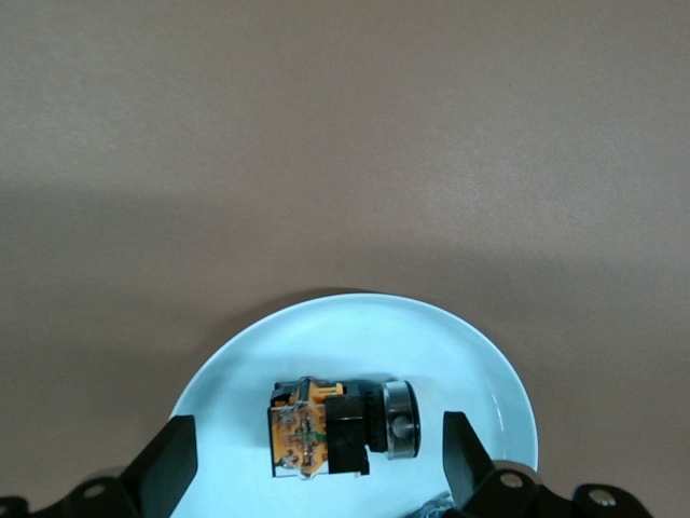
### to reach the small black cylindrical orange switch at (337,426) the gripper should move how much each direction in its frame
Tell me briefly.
About 0.6 centimeters to the right, 0.9 centimeters down and 1.5 centimeters forward.

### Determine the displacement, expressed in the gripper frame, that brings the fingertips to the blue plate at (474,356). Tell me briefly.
7.2 centimeters to the right, 1.3 centimeters up and 4.2 centimeters forward in the gripper frame.

